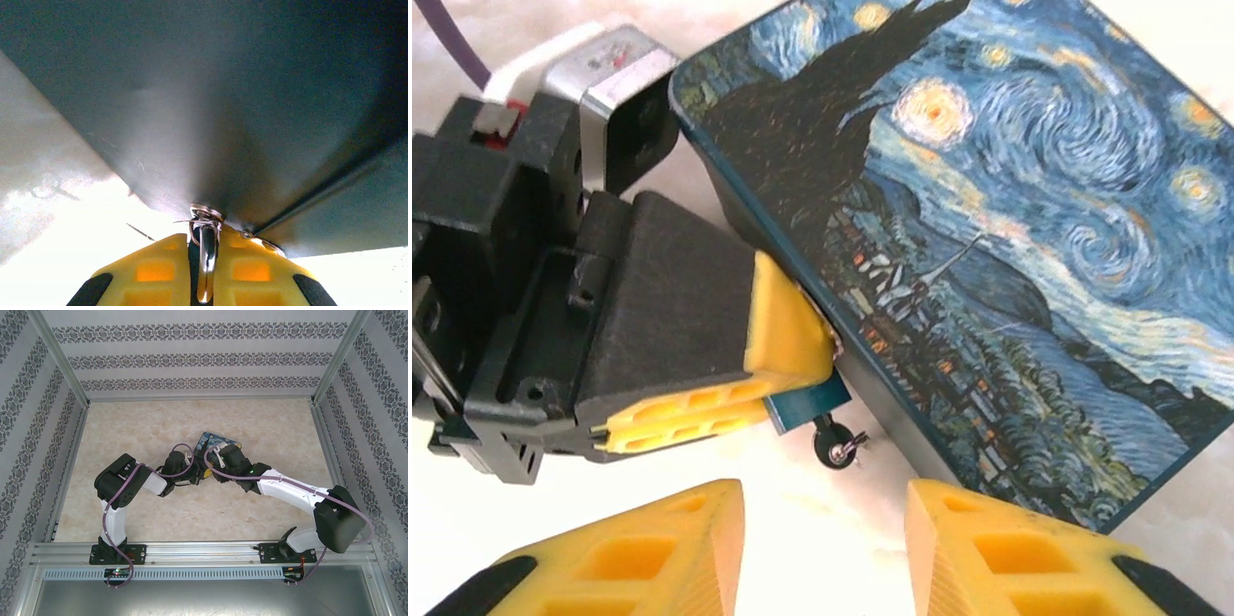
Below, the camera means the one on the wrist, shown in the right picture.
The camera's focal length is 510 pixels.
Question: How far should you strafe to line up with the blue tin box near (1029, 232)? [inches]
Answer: 2.2 inches right

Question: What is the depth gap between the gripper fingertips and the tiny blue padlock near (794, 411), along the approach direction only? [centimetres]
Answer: 5.0 centimetres

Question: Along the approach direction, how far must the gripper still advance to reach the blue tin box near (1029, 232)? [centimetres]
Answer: 6.6 centimetres

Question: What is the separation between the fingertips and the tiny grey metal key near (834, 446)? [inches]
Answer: 3.4 inches

